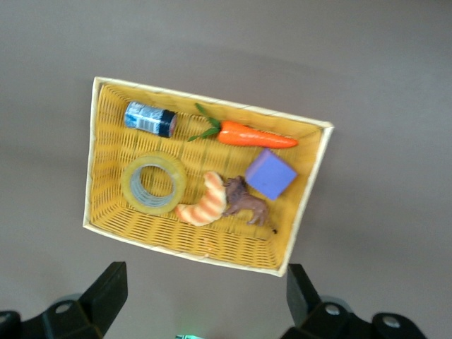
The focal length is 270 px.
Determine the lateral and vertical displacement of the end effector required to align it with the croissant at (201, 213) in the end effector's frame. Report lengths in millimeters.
left: 35, down: 62
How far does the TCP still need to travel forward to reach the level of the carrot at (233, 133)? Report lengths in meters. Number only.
0.32
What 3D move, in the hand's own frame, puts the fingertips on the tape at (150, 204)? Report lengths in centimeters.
left: 13, down: 4, forward: 34
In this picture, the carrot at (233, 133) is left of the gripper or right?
right
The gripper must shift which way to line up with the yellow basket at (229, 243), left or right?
right
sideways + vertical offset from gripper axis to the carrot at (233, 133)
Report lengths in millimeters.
right: 23, up: 87
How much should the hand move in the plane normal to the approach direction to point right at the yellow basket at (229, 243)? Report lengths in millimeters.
right: 18, down: 127
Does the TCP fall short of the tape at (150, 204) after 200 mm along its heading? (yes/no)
Yes.
